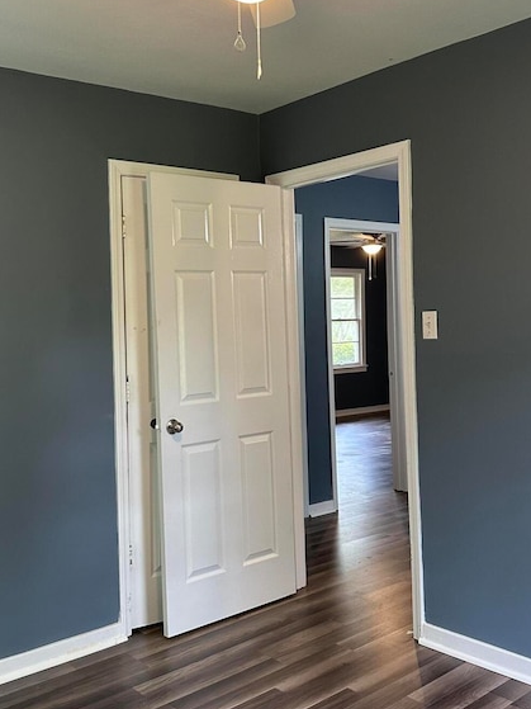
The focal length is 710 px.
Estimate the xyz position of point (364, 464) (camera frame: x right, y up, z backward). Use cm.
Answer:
(95, -106, -695)

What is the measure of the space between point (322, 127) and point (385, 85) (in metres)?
0.41

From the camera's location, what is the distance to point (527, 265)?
8.80ft

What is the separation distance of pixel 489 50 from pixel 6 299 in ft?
7.10

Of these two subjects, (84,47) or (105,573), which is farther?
(105,573)

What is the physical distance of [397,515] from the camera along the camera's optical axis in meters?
5.08

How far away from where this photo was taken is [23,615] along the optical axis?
2924mm

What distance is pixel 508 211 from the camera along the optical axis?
2.73 m

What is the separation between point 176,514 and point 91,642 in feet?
2.14

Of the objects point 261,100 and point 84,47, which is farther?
point 261,100

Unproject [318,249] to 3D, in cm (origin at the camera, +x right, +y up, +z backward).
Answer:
(39, 77, -516)

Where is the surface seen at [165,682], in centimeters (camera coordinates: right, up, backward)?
(-39, -128, -282)

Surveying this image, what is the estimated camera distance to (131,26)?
249 centimetres

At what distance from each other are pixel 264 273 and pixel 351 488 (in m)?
2.95

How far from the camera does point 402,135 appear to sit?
3064mm

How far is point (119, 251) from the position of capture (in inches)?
125

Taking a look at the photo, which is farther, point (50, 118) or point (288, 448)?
point (288, 448)

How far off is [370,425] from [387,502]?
404cm

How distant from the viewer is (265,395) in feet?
11.5

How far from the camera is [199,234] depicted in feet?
10.6

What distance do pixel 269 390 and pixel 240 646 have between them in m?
1.16
